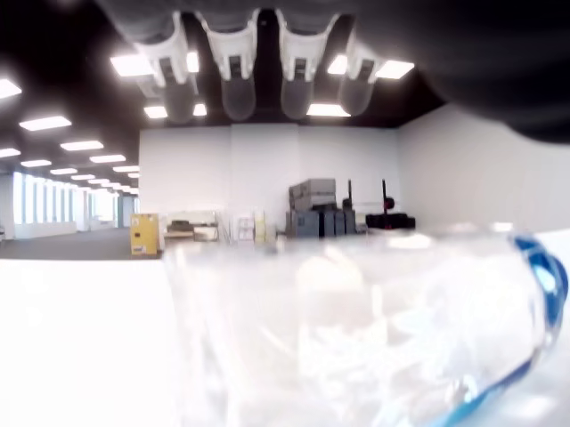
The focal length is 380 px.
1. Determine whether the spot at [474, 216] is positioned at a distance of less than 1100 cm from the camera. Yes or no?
Yes.
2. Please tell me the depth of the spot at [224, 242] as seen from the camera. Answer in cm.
660 cm.
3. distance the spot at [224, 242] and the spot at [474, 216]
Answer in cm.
423 cm.
